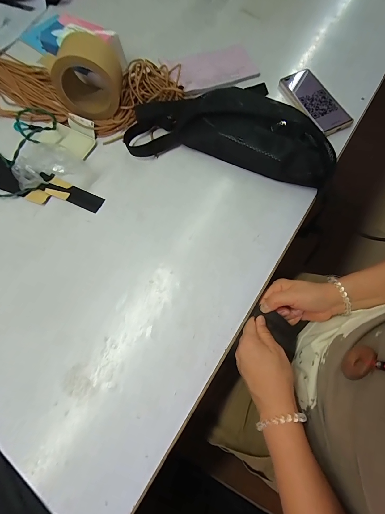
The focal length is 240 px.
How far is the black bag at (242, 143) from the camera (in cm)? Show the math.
Edges: (135, 111), (332, 147)
True size: about 36.4 cm
Apparent size = sqrt((332 - 135)^2 + (147 - 111)^2) = 200 px
Distance = focal length * true size / apparent size = 240 * 36.4 / 200 = 43.7 cm
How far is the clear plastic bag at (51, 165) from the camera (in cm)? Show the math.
Edges: (16, 179), (82, 160)
True size: about 11.7 cm
Apparent size = sqrt((82 - 16)^2 + (179 - 160)^2) = 69 px
Distance = focal length * true size / apparent size = 240 * 11.7 / 69 = 40.7 cm
